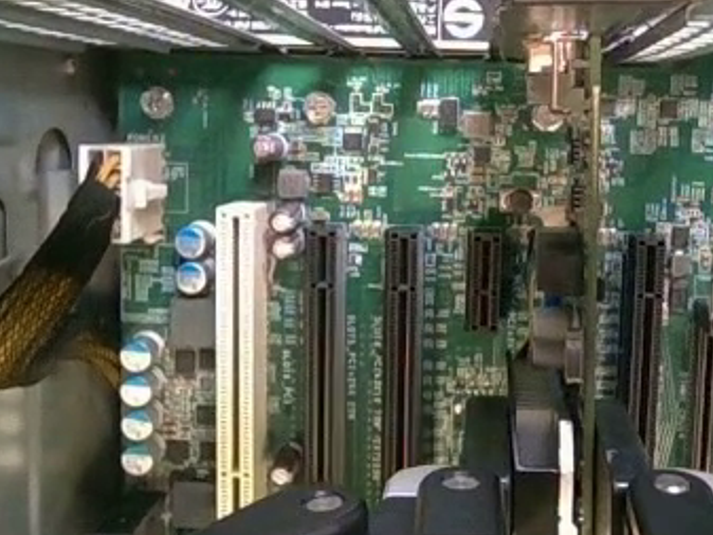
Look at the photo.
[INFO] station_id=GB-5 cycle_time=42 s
what is distance of pixel column 85, row 478 to the camera
Use cm. A rough figure will do.
23 centimetres
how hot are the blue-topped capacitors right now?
Can't tell temperature from the photo.
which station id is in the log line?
GB-5
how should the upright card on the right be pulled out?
Power off, hold the edges, pull straight out.
Depth to pixel column 582, row 474, please. Use cm. A rough figure will do.
13 centimetres
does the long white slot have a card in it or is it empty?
The long white slot is empty.
The motherboard near column 419, row 163 is how far from the camera, in cm? A rough figure will do.
21 centimetres
how far behind pixel column 108, row 24, depth-wise, is pixel column 485, row 280, in cm? A rough figure will do.
5 centimetres
